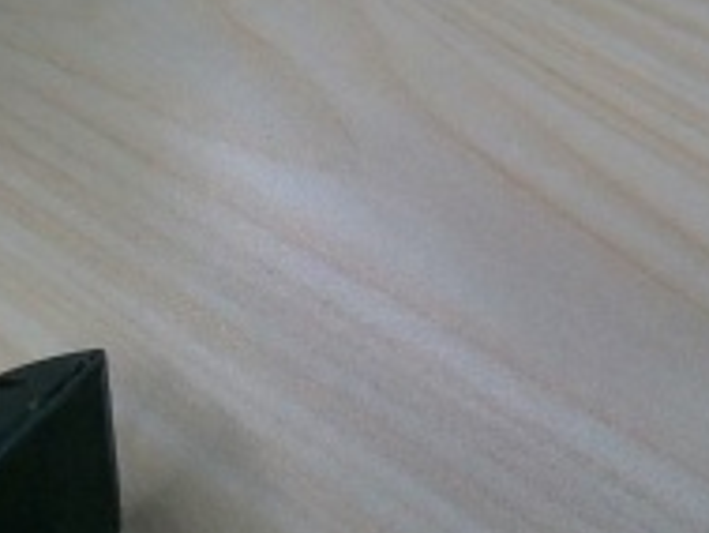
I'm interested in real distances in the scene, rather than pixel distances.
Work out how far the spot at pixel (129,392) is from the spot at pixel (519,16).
Approximately 3 inches

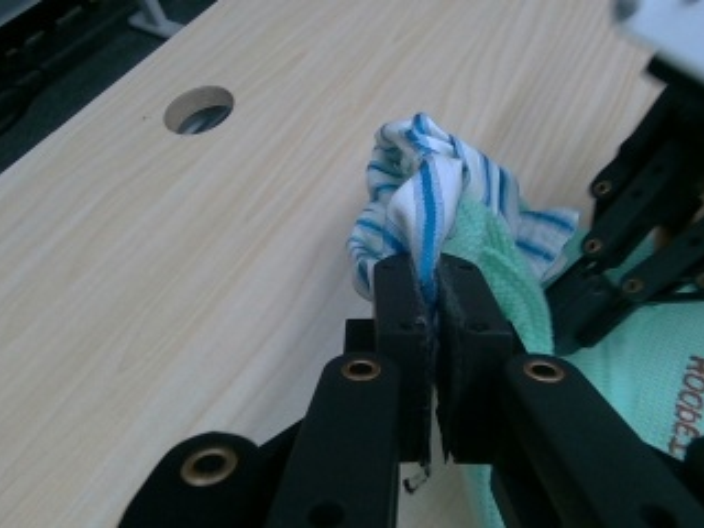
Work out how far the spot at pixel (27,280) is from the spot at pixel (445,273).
Approximately 11 inches

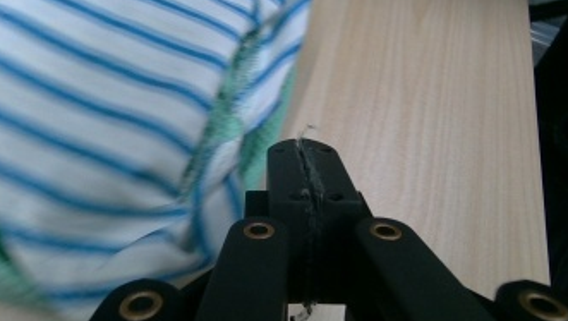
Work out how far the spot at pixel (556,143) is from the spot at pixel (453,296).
Approximately 11 inches

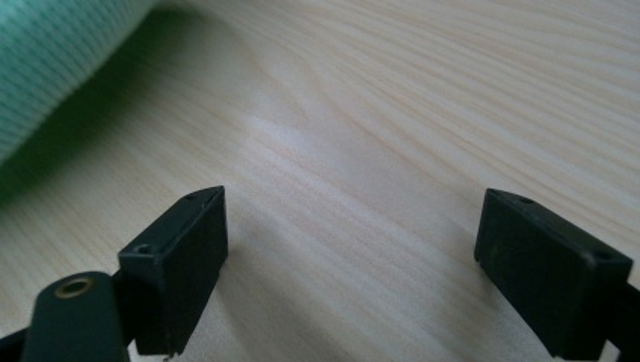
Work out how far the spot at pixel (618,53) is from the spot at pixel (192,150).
Approximately 7 inches

